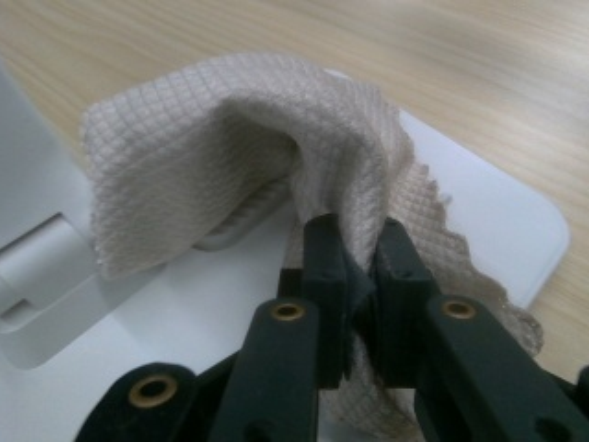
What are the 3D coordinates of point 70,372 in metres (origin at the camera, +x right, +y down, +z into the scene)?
(-0.067, 0.045, 0.122)

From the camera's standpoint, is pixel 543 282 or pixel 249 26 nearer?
pixel 543 282

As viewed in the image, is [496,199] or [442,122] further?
[442,122]

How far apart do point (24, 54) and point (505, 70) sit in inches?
10.07

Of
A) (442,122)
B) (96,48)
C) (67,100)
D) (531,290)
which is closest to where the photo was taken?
(531,290)

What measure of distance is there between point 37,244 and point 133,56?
14.9 centimetres

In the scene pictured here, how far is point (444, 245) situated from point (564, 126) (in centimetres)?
11.8

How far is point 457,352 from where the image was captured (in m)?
0.059

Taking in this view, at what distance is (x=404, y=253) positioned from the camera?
8.3cm

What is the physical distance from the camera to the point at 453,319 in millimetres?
66

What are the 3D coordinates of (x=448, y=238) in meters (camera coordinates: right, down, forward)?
(0.041, 0.005, 0.106)

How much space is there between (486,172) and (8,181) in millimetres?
145

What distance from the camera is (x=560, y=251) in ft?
0.421

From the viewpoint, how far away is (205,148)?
0.310ft

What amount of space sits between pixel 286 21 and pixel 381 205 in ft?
0.597

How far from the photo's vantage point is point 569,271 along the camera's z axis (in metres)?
0.133

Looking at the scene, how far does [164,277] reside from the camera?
0.136 m

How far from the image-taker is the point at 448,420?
0.062 m

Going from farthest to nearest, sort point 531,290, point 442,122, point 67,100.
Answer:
point 67,100 → point 442,122 → point 531,290

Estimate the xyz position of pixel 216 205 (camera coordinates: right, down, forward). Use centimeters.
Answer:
(-2.2, -0.5, 11.7)

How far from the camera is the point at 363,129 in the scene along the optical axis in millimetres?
90

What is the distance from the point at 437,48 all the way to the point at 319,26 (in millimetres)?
68

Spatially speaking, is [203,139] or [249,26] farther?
[249,26]
